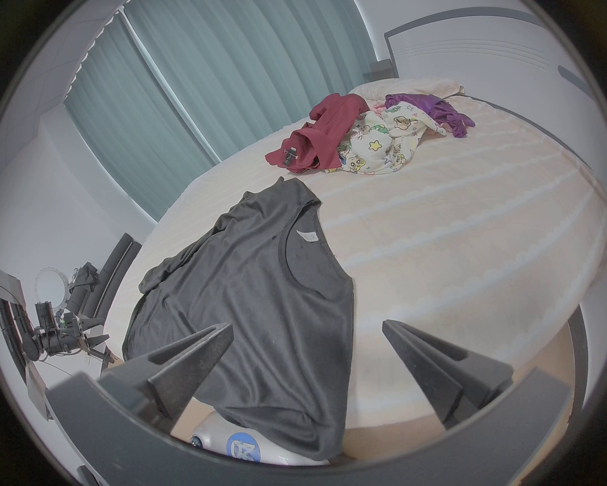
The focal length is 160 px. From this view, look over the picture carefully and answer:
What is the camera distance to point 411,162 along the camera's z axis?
26.2 centimetres

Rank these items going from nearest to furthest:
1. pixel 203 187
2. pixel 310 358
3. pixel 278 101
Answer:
pixel 310 358 → pixel 203 187 → pixel 278 101

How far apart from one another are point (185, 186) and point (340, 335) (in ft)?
7.463

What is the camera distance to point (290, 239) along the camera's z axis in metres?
0.261

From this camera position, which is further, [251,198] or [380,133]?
[251,198]

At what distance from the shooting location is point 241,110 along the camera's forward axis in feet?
3.849

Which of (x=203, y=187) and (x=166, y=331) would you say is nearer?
(x=166, y=331)

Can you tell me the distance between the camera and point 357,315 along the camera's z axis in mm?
152

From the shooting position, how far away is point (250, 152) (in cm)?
91.5

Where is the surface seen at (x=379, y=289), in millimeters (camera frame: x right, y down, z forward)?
(80, 49, 158)

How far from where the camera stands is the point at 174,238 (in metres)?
0.551

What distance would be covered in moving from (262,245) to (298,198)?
0.367ft

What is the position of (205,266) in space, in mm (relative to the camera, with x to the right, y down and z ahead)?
(-208, 51, 314)

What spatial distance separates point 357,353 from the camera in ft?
0.423

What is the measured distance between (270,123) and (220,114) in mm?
485

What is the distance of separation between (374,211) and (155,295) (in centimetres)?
55.0

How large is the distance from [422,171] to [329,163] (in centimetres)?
18.5

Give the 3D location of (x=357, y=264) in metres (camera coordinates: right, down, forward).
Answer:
(0.065, 0.026, 0.188)

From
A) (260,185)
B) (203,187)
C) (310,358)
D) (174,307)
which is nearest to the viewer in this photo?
(310,358)

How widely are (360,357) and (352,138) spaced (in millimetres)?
356

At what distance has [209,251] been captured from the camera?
1.114 ft

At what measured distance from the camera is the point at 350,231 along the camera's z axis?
224mm

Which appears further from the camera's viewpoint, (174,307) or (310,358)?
(174,307)
